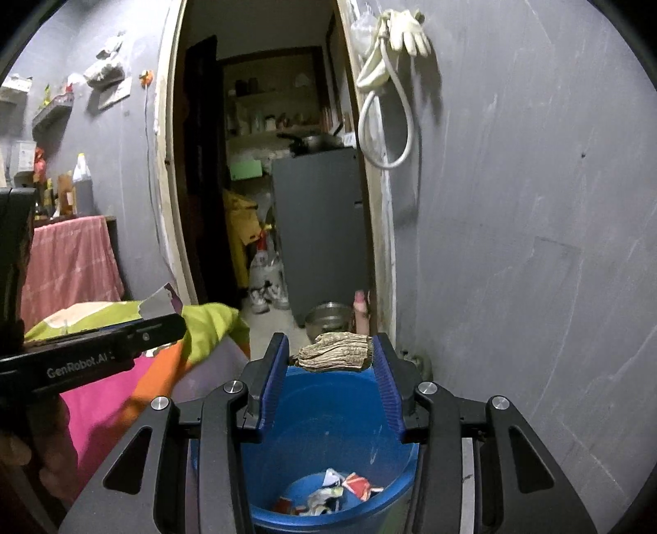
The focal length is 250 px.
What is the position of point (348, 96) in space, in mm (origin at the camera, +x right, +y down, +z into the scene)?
(149, -1169, 1364)

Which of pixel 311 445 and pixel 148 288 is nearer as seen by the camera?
pixel 311 445

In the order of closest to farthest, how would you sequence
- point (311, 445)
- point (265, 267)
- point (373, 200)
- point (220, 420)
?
point (220, 420), point (311, 445), point (373, 200), point (265, 267)

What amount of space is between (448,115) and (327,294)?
3.103ft

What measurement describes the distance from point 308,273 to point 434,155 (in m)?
0.780

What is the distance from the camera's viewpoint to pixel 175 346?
241 mm

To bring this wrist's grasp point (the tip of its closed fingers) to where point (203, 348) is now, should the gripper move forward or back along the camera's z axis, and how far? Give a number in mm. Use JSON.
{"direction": "forward", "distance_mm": 146}

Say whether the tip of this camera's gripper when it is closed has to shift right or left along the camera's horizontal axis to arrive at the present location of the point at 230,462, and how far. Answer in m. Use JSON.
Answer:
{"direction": "left", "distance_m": 0.024}

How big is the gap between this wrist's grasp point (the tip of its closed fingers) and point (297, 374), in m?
0.265

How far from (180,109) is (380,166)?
0.794 meters

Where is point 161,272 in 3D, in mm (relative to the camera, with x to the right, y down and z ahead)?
(-573, -2, 747)

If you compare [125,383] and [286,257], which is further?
[286,257]

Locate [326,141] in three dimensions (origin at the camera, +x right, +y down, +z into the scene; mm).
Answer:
(2, -709, 1231)

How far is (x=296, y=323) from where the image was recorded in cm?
133.9

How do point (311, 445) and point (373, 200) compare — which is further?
point (373, 200)

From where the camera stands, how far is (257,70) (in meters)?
1.602

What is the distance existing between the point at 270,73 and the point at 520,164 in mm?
2164

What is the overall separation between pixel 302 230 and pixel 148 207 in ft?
2.211

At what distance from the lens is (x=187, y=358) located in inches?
9.68

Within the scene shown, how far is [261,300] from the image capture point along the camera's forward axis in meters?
1.564

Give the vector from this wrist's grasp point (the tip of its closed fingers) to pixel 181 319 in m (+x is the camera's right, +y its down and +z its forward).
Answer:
(-0.101, -0.005, 0.022)

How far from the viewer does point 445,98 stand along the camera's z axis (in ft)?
1.536

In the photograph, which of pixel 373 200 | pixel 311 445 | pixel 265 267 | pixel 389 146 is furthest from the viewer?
pixel 265 267

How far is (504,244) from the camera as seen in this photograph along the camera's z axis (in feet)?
1.361

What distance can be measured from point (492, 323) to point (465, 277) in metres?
0.144

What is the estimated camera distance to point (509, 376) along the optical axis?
0.406 metres

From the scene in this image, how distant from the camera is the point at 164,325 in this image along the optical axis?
0.135 metres
